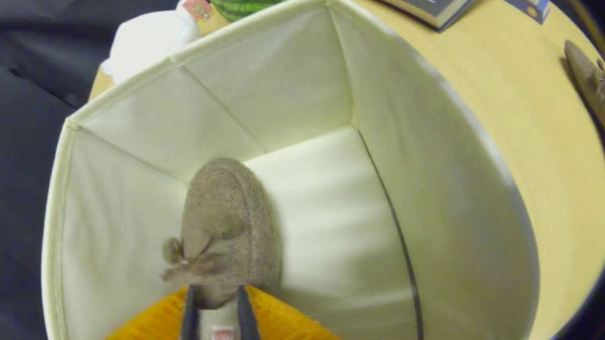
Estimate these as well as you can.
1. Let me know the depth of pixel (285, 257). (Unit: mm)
220 millimetres.
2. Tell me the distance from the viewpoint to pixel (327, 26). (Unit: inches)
5.8 inches.
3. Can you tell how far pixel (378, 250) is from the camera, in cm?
20.0 centimetres.
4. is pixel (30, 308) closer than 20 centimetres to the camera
No.
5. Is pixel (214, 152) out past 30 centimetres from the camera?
No.
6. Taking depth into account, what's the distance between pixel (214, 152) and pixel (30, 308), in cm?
73.9 centimetres.
